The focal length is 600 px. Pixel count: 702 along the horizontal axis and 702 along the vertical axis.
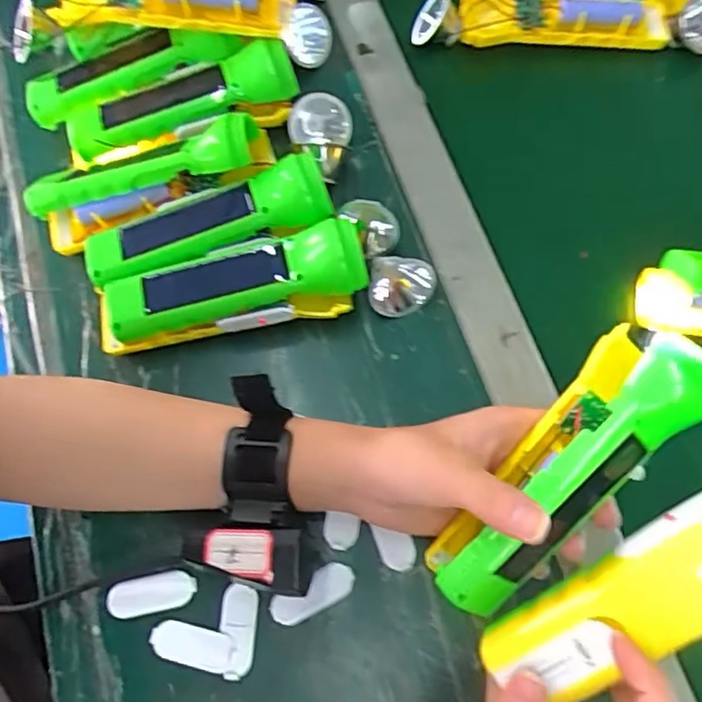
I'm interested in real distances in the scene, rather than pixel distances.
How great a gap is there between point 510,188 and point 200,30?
1.149 ft

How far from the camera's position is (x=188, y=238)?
390mm

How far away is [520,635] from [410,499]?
78 millimetres

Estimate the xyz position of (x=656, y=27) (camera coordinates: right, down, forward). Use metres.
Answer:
(0.249, -0.264, 0.482)

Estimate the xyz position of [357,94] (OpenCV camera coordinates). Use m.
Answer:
(0.005, -0.198, 0.464)

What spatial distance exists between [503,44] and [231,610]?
451mm

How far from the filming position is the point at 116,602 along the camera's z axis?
1.178 ft

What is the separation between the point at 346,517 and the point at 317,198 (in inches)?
7.92

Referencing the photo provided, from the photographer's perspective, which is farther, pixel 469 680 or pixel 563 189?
pixel 563 189

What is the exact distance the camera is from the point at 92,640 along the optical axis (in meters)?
0.355

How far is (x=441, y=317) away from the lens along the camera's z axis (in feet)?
1.324

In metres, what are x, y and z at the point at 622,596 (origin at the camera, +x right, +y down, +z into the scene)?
(0.115, 0.104, 0.251)

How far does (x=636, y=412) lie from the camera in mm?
266

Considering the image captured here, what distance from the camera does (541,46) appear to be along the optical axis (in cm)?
47.5

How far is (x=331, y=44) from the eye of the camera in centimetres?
46.4

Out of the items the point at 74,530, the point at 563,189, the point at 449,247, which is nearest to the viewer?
the point at 74,530

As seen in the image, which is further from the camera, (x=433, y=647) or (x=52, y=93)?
(x=52, y=93)

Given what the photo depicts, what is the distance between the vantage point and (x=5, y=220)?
1.473ft

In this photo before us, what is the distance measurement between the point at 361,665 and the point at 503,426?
0.161 meters

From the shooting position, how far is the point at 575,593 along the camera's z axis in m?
0.264

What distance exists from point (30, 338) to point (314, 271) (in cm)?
20.6

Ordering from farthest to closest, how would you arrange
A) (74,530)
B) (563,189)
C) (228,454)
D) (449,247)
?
1. (563,189)
2. (449,247)
3. (74,530)
4. (228,454)
